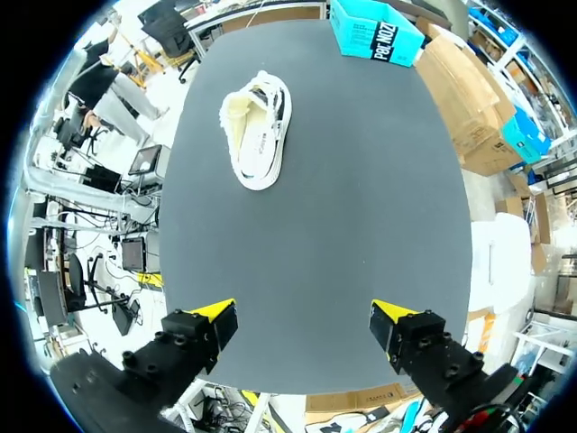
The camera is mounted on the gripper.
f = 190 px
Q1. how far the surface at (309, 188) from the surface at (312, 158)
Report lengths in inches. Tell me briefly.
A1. Somewhere around 2.3 in.

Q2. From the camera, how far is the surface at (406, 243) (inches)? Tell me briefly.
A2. The surface at (406, 243) sits about 12.1 in away.

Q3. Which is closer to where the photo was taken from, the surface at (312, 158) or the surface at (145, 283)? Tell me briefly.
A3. It looks like the surface at (312, 158) is nearer.

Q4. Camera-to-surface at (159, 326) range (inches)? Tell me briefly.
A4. 43.0 in.

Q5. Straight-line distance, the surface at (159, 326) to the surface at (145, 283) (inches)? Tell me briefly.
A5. ~14.7 in

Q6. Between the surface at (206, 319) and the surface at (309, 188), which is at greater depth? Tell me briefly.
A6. The surface at (309, 188), by depth.

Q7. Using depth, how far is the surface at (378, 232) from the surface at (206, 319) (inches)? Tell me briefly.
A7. Roughly 11.9 in in a straight line.

